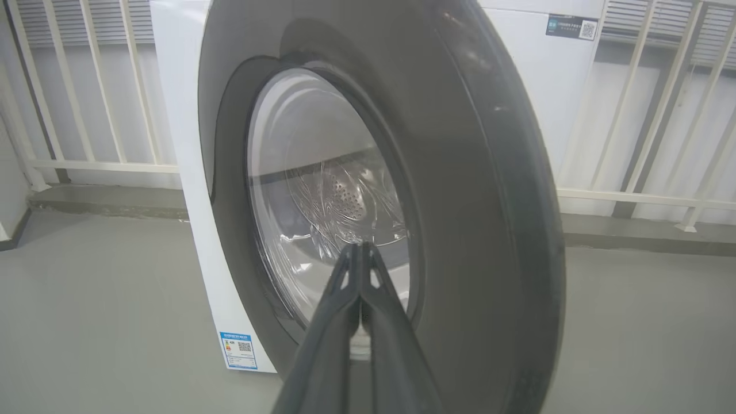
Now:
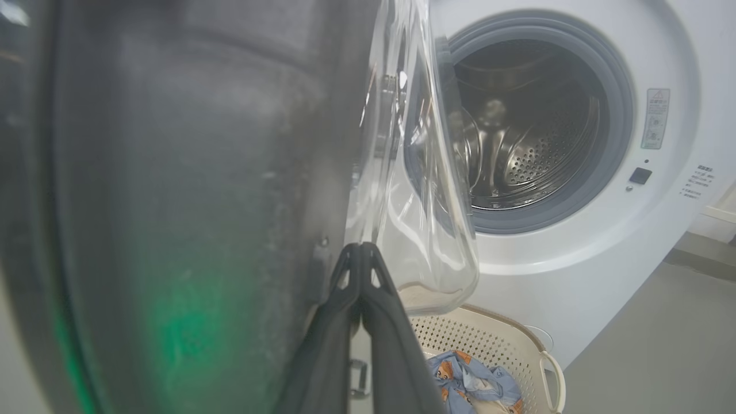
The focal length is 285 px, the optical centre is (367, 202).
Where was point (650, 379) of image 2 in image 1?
[566, 361]
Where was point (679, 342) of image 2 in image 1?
[584, 316]
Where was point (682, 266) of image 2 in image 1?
[571, 244]
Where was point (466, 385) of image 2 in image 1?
out of view
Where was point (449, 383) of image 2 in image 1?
out of view
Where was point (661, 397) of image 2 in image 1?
[579, 377]
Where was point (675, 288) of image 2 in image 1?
[570, 266]
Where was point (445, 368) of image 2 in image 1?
out of view
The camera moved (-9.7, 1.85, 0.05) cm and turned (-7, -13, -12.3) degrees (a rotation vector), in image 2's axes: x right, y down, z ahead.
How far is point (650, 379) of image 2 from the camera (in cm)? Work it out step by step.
In image 1: (566, 361)
Lens distortion: too large to triangulate
Depth by eye: about 60.5 cm
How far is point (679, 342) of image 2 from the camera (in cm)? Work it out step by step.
In image 1: (584, 316)
Lens distortion: too large to triangulate
Depth by eye: about 70.4 cm
